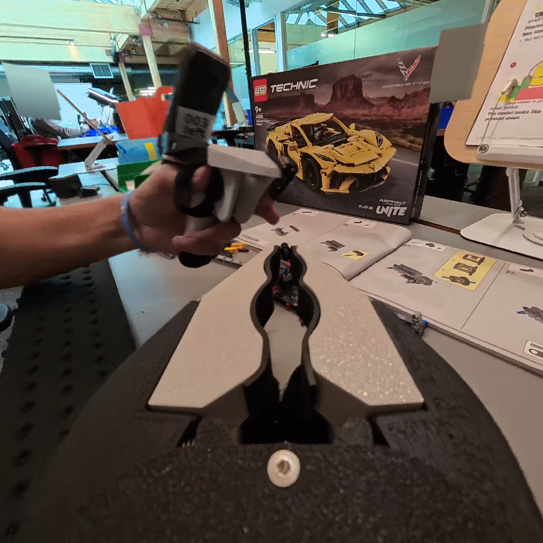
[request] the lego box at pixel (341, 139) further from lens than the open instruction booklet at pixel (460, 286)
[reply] yes
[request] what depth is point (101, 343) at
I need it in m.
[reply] 0.268 m
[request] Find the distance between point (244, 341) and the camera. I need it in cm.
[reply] 8.0 cm
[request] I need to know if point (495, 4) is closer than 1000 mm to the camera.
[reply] no
